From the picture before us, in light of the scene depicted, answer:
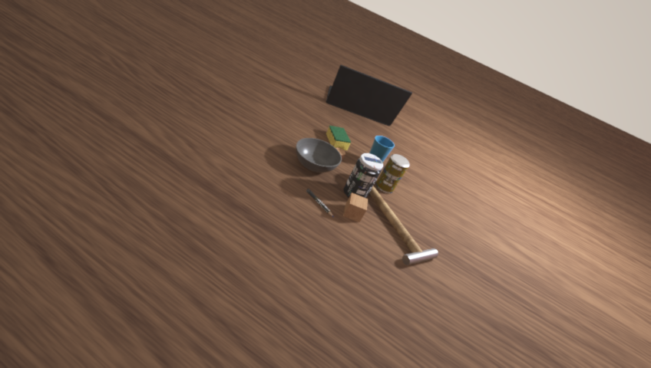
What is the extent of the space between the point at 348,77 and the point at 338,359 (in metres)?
1.072

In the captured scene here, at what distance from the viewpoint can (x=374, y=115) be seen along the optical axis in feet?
4.676

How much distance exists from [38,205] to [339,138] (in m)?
0.830

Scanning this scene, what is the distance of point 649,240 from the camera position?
1.473 metres

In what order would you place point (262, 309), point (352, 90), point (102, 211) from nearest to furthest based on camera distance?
point (262, 309), point (102, 211), point (352, 90)

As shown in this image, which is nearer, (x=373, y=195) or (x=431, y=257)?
(x=431, y=257)

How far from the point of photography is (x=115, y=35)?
1.225m

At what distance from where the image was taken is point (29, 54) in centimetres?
93.4

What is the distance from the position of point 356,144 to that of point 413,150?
0.984 feet

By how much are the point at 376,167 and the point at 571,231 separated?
1.003 metres

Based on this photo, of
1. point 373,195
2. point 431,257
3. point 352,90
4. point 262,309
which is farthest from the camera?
point 352,90

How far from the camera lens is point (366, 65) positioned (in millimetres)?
2190

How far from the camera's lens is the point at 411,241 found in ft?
2.721

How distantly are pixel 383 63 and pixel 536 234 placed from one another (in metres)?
1.756

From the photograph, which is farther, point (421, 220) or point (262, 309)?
point (421, 220)

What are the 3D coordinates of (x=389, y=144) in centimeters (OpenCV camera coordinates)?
(23.1, -14.3, 109.1)

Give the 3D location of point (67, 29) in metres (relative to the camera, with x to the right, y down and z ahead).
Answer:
(-0.965, -0.580, 1.133)

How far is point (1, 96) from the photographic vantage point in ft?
2.496

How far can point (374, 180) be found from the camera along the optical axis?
876 mm

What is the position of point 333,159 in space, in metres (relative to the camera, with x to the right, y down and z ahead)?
(0.027, -0.083, 1.011)

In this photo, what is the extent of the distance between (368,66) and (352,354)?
6.623 feet

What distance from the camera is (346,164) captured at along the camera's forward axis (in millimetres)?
1068
